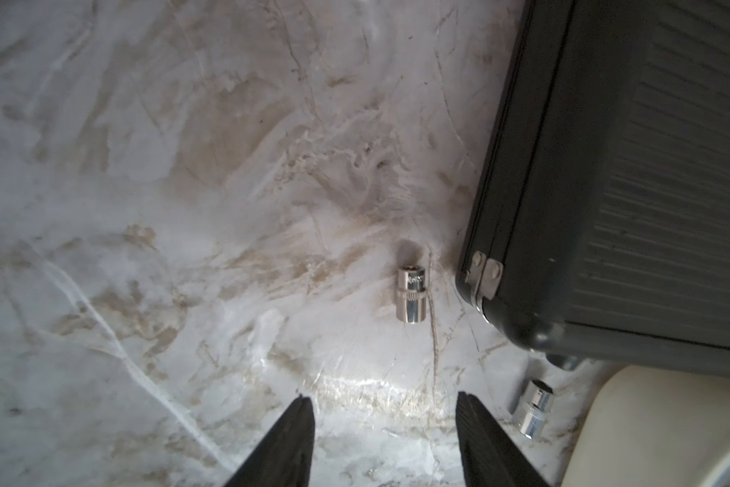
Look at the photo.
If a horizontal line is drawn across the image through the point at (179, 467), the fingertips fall above it.
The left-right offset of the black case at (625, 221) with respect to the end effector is 3 inches to the right.
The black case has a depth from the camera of 3 inches.
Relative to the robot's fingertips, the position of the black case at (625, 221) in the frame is higher.
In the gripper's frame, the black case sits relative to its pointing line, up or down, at 2 inches up.
